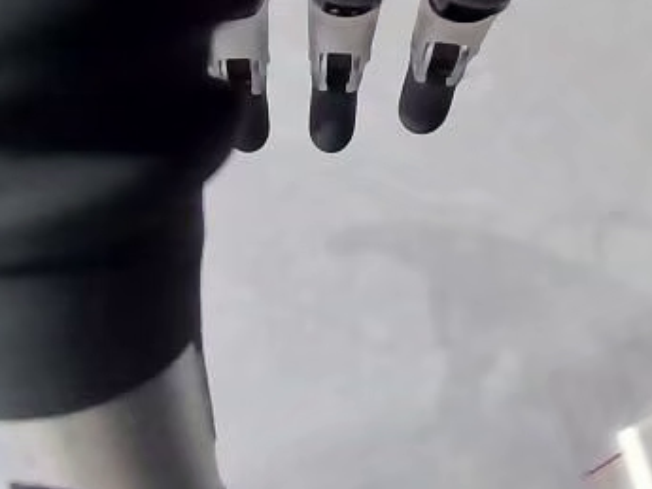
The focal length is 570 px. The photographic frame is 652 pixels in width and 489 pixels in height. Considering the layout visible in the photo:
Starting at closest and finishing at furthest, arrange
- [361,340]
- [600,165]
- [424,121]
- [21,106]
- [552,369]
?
[21,106] < [424,121] < [361,340] < [552,369] < [600,165]

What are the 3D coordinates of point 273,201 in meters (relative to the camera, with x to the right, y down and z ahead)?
(-0.032, -0.026, 0.336)

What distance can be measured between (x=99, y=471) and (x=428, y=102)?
141mm

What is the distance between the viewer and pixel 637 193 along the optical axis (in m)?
0.57

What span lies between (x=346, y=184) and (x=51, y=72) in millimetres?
334

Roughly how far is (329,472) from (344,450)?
0.050 feet

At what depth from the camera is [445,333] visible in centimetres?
37.5

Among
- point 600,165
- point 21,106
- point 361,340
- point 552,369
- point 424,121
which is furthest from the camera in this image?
point 600,165

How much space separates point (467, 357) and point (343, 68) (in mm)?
271

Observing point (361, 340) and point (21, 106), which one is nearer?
point (21, 106)

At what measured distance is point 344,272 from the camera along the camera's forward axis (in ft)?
1.14

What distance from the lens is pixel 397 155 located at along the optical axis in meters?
0.41

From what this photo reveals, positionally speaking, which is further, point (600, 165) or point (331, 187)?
point (600, 165)

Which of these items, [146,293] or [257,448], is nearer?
[146,293]

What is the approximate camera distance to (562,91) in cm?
56.7

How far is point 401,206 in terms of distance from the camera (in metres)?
0.39

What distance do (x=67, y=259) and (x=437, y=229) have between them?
1.215 ft

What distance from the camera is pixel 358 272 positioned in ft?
1.16

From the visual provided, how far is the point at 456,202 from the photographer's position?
1.400 feet

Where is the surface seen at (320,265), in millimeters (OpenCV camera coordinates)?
(-4, 12, 339)

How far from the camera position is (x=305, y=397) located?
30.3 cm

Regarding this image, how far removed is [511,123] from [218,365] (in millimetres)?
348

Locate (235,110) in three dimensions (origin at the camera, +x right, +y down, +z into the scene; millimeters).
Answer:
(-10, -14, 61)
